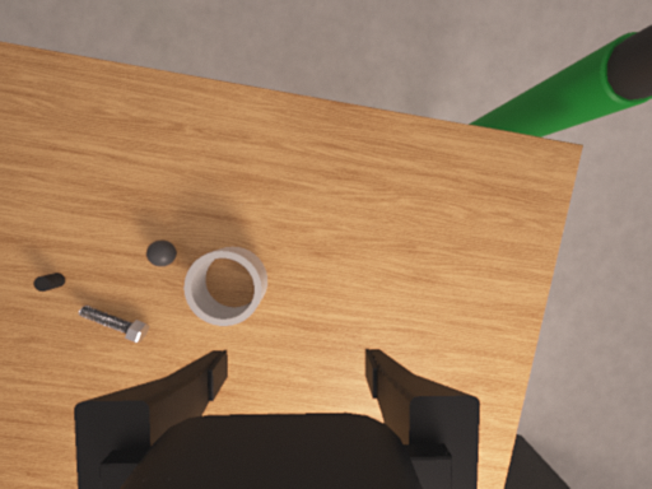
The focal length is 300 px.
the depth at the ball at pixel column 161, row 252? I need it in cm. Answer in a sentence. The depth of the ball at pixel column 161, row 252 is 37.5 cm.
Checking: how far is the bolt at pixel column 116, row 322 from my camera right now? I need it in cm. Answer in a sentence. From the lens, the bolt at pixel column 116, row 322 is about 39.8 cm away.
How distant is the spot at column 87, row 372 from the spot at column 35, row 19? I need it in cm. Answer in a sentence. Taking depth into account, the spot at column 35, row 19 and the spot at column 87, row 372 are 156.2 cm apart.
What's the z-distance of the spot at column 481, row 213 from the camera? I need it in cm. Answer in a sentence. The spot at column 481, row 213 lies at roughly 41.8 cm from the camera.
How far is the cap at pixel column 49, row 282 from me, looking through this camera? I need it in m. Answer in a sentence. From the viewpoint of this photo, the cap at pixel column 49, row 282 is 0.382 m away.
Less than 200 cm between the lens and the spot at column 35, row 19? Yes
